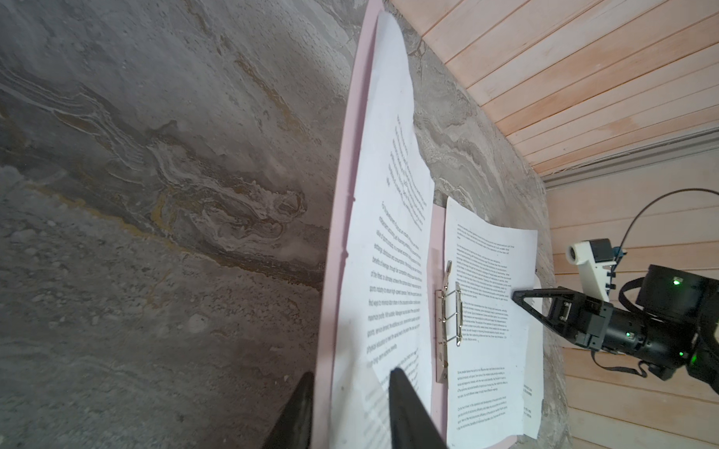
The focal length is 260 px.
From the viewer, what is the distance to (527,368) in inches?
18.64

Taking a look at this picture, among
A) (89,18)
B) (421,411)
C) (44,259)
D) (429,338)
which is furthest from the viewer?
(429,338)

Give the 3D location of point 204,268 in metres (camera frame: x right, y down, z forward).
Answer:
(-0.094, 0.025, 0.156)

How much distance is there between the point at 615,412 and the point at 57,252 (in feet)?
3.25

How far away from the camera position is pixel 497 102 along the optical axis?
55.5 centimetres

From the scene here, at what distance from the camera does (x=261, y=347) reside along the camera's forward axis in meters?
0.17

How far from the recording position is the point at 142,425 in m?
0.12

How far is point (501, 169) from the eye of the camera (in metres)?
0.54

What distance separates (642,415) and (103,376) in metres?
0.96

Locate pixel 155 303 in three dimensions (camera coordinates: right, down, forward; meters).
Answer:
(-0.110, 0.040, 0.137)

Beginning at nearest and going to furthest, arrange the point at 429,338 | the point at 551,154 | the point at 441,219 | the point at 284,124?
the point at 284,124, the point at 429,338, the point at 441,219, the point at 551,154

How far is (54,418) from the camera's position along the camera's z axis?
0.350ft

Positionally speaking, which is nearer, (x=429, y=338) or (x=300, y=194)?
(x=300, y=194)

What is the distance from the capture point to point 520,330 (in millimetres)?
473

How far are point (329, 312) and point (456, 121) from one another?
421mm

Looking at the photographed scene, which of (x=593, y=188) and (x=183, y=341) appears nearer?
(x=183, y=341)

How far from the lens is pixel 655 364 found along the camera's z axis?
358 millimetres

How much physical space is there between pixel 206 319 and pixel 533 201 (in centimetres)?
75.2

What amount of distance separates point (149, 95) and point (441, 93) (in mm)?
374

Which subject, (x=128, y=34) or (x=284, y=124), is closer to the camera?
(x=128, y=34)

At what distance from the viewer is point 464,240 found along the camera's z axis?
0.38 meters

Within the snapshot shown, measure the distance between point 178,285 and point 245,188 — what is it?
0.07 metres

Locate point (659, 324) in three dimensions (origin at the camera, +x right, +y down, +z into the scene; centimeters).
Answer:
(40.9, 12.8, 36.2)
